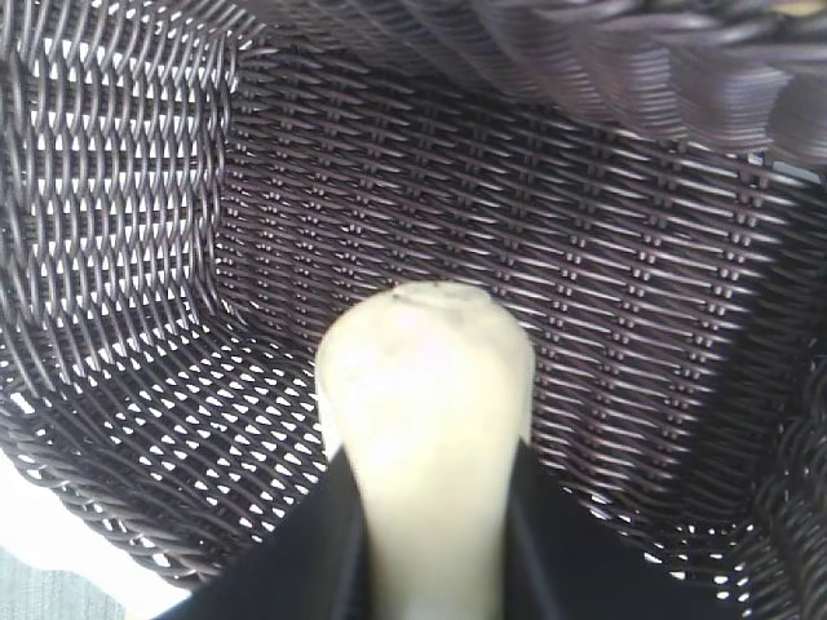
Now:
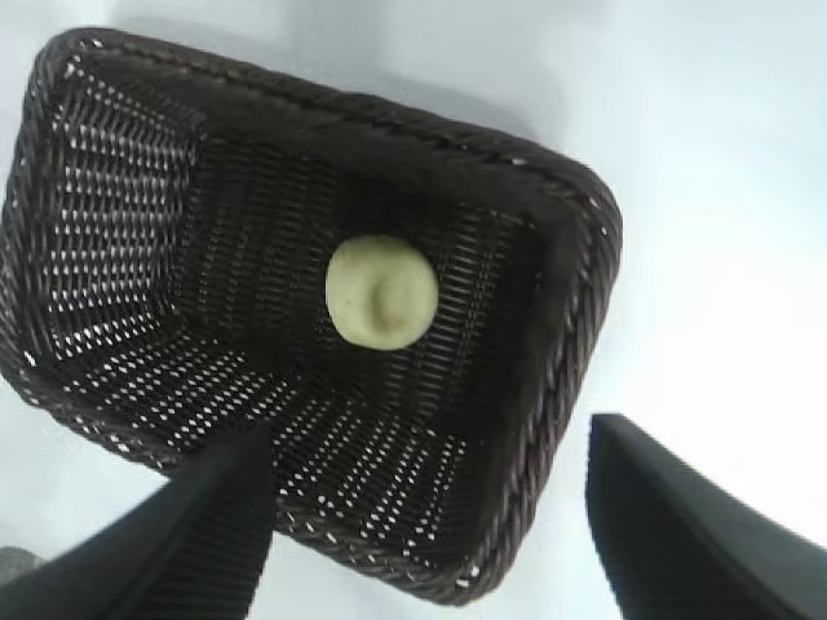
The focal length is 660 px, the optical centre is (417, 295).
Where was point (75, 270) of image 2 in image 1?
[74, 266]
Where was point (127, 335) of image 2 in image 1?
[161, 352]
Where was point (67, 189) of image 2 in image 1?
[39, 145]
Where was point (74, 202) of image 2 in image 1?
[52, 164]
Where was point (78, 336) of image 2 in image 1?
[90, 361]
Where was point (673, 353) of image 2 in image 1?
out of view
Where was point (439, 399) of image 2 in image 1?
[637, 468]
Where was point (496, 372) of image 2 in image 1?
[741, 434]
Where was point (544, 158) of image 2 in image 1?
out of view
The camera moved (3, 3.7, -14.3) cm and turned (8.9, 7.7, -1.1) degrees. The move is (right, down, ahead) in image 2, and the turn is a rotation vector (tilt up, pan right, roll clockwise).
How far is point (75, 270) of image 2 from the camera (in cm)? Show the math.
Same point in image 1: (74, 266)
Lens distortion: small
Corrected for the turn = (74, 266) rotated by (-8.9, -7.7, 1.1) degrees = (-50, 363)
Parallax in x = -50 - 75 = -125 px
Pixels from centre = -50 - 417 = -467 px
Depth = (focal length · move right - pixels from centre · move ahead) / parallax = (660 · 3 - (-467) · (-14.3)) / (-125) = (1980 - 6678.1) / (-125) = -4698.1 / (-125) = 37.6 cm
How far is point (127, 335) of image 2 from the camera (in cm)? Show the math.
Same point in image 1: (161, 352)
Lens distortion: small
Corrected for the turn = (161, 352) rotated by (-8.9, -7.7, 1.1) degrees = (42, 459)
Parallax in y = 459 - 335 = 124 px
Pixels from centre = 459 - 295 = 164 px
Depth = (focal length · move down - pixels from centre · move ahead) / parallax = (660 · 3.7 - 164 · (-14.3)) / 124 = (2442 - (-2345.2)) / 124 = 4787.2 / 124 = 38.6 cm
